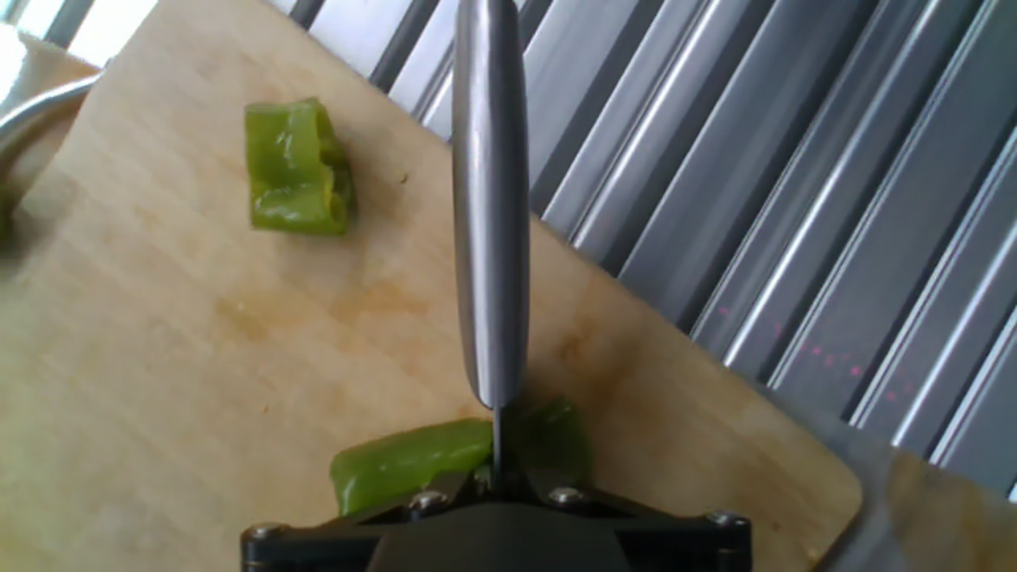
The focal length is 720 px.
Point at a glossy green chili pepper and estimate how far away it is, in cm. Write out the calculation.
Pixel: (297, 167)
Edge pixels: (295, 103), (304, 233)
Apparent size = √((304 - 295)² + (233 - 103)²) = 130 px
Real size ≈ 4.5 cm
Depth = focal length · real size / apparent size = 720 · 4.5 / 130 = 24.9 cm
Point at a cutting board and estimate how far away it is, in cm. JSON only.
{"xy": [220, 348], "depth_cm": 27.4}
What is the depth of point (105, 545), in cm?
27.5
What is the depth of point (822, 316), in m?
0.30
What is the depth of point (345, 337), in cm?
27.5
